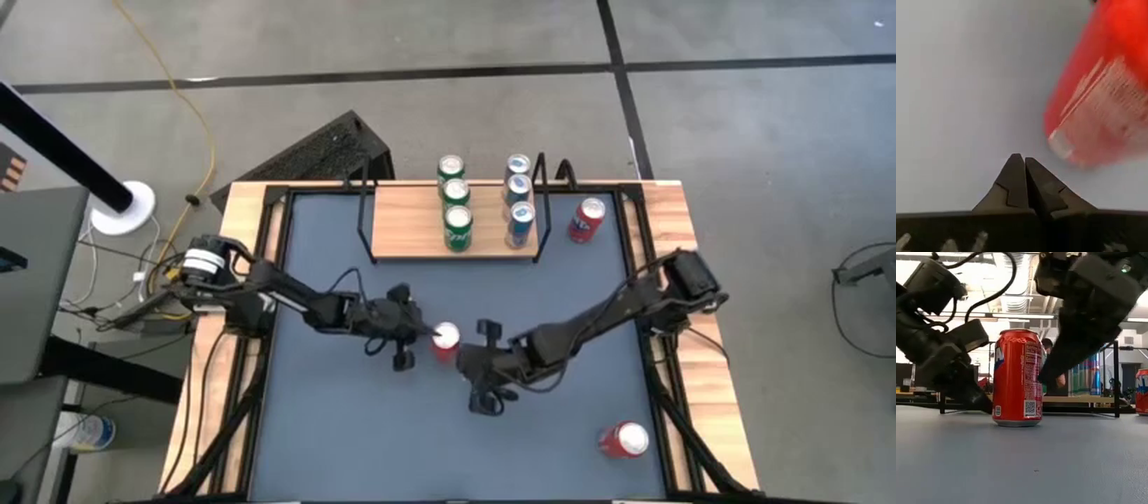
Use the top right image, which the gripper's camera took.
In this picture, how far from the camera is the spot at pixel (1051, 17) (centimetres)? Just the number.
20.9
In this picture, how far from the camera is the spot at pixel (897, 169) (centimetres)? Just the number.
15.7
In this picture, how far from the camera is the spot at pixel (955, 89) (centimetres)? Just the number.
17.9
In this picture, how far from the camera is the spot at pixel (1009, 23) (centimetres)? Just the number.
20.3
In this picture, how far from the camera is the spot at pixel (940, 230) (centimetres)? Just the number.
3.5
